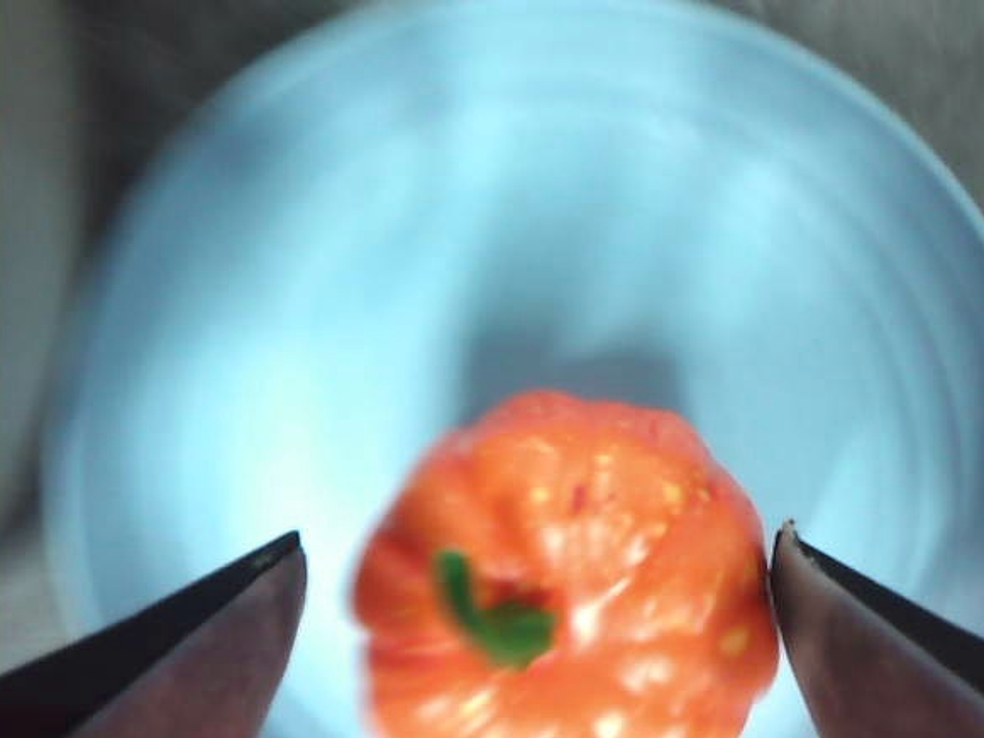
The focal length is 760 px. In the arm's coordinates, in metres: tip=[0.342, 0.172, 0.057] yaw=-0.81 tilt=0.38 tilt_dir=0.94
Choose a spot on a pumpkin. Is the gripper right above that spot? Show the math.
Pumpkin: at (569, 610)
Where the gripper would land: (539, 551)
Error right in the image: about 0.006 m
Error up in the image: about -0.007 m
Image right, in the arm's axes = (cos(yaw), sin(yaw)) = (cos(-0.81), sin(-0.81)) = (0.689, -0.724)
Image up, in the arm's axes = (-sin(yaw), cos(yaw)) = (0.724, 0.689)
Move = error right * image right + error up * image up = 0.006 * (0.689, -0.724) + (-0.007) * (0.724, 0.689) = (-0.001, -0.009) m
Goal = tip + move = (0.342, 0.172) + (-0.001, -0.009) = (0.341, 0.163) m
Length of the move = sqrt((-0.001)^2 + (-0.009)^2) = 0.009 m
Lined up (within 0.02 m)? 0.009 < 0.02, so yes
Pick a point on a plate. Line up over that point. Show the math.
Plate: at (544, 256)
Where the gripper would land: (539, 551)
Error right in the image: about -0.002 m
Error up in the image: about 0.060 m
Image right, in the arm's axes = (cos(yaw), sin(yaw)) = (cos(-0.81), sin(-0.81)) = (0.689, -0.724)
Image up, in the arm's axes = (-sin(yaw), cos(yaw)) = (0.724, 0.689)
Move = error right * image right + error up * image up = -0.002 * (0.689, -0.724) + 0.060 * (0.724, 0.689) = (0.042, 0.043) m
Goal = tip + move = (0.342, 0.172) + (0.042, 0.043) = (0.384, 0.215) m
Length of the move = sqrt(0.042^2 + 0.043^2) = 0.060 m
Lined up to begin with (within 0.02 m)? 0.060 >= 0.02, so no
